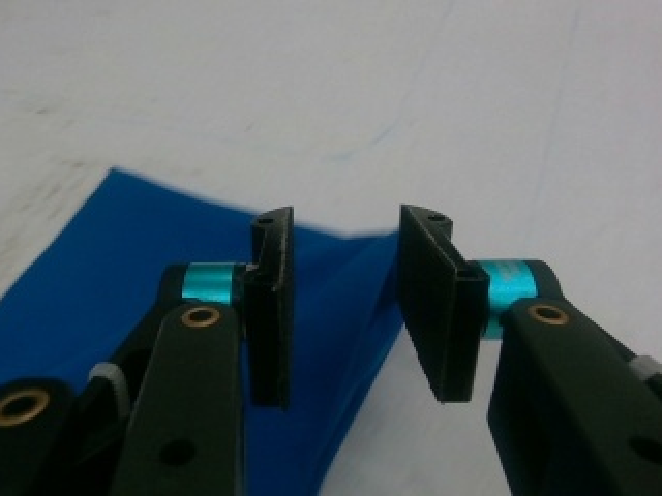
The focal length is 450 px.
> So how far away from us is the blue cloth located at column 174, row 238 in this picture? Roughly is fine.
~199 millimeters.
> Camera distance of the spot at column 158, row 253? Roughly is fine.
~195 millimeters.
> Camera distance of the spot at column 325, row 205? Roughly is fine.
~205 millimeters.
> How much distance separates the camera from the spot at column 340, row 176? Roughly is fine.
~214 millimeters.
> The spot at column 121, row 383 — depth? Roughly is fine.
~65 millimeters.
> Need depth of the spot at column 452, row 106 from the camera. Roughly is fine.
~232 millimeters.
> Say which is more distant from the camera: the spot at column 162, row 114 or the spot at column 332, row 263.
The spot at column 162, row 114.
